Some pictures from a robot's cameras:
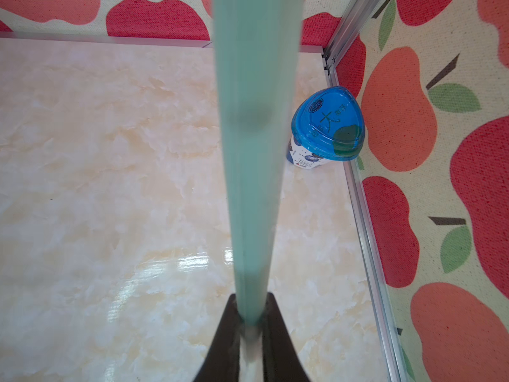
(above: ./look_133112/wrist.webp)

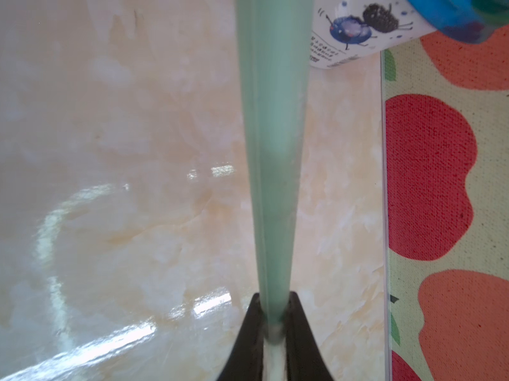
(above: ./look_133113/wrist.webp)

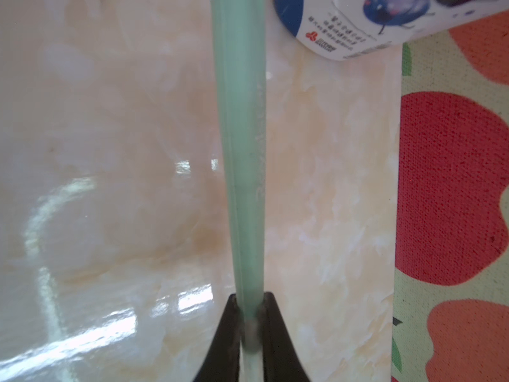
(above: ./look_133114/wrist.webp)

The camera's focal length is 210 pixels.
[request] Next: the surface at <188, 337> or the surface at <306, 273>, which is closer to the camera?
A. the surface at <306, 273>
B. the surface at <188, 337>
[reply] B.
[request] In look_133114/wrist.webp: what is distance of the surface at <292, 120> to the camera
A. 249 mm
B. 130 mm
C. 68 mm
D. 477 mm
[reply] B.
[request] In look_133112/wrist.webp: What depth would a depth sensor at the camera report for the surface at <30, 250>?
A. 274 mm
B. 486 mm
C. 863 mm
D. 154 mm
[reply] A.
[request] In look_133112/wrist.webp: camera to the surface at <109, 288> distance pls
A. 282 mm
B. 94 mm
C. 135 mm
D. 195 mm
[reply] A.
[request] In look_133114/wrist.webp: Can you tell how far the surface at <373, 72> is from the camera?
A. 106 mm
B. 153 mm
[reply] B.
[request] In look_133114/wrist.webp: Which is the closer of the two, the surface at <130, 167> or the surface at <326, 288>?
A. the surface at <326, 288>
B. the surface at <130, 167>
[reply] B.
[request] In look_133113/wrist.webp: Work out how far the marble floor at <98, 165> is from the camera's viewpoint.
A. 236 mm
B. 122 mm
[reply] B.
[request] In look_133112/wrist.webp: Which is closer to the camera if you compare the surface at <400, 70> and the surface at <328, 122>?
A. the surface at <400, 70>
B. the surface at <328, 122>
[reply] B.
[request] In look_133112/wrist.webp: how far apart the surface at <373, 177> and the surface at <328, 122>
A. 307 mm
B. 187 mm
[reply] B.
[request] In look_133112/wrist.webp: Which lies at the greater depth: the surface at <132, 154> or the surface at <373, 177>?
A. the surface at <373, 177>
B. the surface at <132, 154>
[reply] A.
